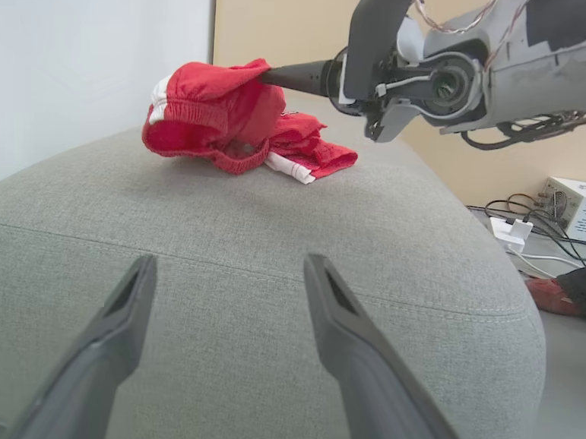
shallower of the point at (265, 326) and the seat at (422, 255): the point at (265, 326)
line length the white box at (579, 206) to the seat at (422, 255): 1251 mm
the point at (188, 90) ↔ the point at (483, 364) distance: 299 mm
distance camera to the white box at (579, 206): 1292 mm
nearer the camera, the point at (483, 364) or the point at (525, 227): the point at (483, 364)
